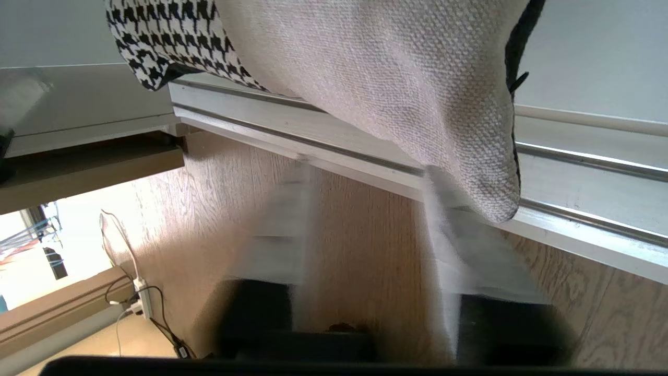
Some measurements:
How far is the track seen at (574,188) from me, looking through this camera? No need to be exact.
23 cm.
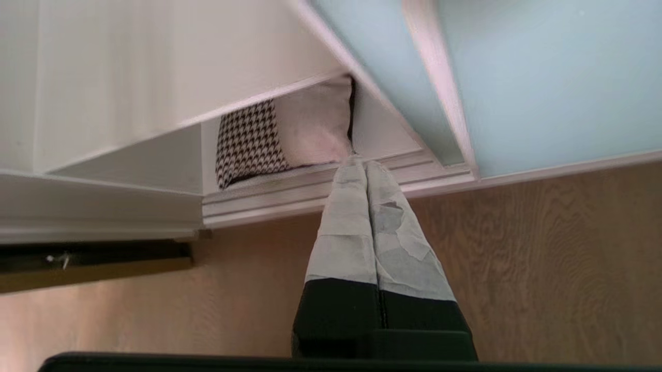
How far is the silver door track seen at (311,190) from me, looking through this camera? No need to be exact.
92 cm.
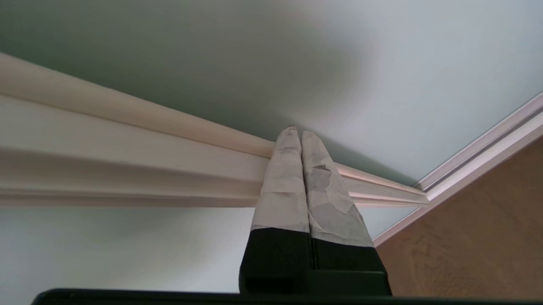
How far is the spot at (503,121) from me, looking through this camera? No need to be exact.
53 cm.
